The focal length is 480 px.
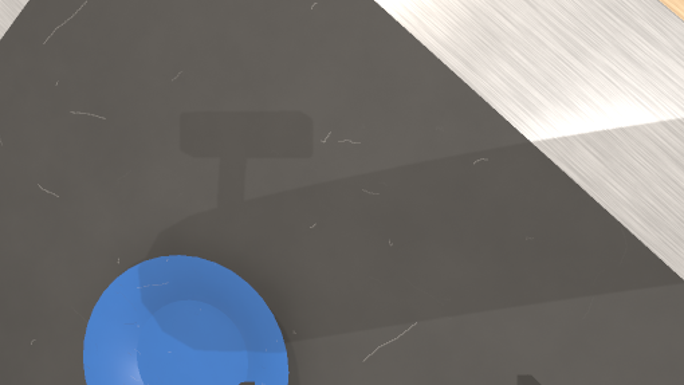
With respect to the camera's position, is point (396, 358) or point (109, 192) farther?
point (109, 192)

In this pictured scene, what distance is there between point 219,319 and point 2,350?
18.2cm

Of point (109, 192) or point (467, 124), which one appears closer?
point (467, 124)

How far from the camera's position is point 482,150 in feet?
0.983

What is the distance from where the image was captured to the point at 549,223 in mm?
291

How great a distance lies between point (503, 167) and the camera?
0.297m

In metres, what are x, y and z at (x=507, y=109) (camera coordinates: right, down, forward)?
(0.103, -0.051, 0.297)

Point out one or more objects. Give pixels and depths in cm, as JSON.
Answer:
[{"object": "plate", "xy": [181, 353], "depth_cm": 34.3}]

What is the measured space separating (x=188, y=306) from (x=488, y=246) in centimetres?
20.8

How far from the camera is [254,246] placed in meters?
0.334

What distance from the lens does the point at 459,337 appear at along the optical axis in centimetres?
30.4

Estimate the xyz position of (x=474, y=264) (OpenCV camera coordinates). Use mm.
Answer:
(84, 46, 302)

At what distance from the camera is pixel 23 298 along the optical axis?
1.231 feet

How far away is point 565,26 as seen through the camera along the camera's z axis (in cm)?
28.9

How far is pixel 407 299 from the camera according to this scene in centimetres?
31.1

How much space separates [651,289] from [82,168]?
0.389 meters
